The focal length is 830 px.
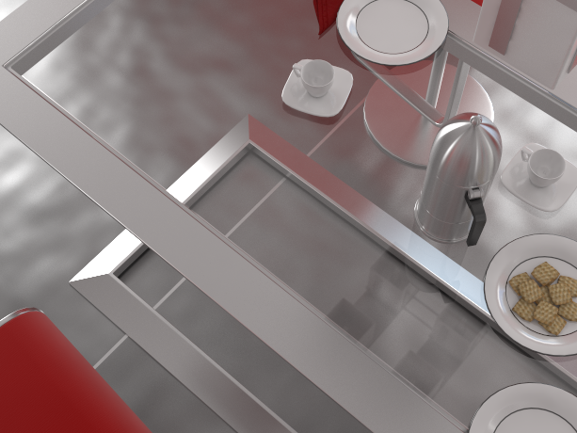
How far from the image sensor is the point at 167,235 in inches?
56.3

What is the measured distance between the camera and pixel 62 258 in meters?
2.53

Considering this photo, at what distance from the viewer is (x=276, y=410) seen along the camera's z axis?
2.29 metres

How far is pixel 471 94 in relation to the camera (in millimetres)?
1559

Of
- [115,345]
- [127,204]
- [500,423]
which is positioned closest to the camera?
[500,423]

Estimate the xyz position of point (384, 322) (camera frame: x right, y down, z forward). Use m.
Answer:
(0.16, 0.17, 1.35)

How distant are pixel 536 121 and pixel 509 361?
1.54 ft

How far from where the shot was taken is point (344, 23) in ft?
5.36

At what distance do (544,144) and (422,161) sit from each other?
8.8 inches

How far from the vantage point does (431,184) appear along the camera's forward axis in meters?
1.31

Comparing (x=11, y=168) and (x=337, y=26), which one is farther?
(x=11, y=168)

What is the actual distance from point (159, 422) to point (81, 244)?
62cm

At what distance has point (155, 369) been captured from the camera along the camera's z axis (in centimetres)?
235

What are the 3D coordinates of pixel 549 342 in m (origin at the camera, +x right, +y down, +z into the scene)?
(0.41, 0.20, 1.31)

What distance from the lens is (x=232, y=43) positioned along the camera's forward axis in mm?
1631

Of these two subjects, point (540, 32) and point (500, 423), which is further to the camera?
point (500, 423)

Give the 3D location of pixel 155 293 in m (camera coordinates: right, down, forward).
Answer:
(-0.39, 0.23, 2.47)

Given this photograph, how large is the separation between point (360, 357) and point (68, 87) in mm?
759

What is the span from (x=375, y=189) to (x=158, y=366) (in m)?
1.14

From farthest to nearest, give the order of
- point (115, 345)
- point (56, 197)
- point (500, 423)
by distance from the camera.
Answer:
point (56, 197), point (115, 345), point (500, 423)

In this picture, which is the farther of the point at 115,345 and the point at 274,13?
the point at 115,345

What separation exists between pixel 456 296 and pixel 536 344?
146 mm

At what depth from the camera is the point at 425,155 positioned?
150 cm
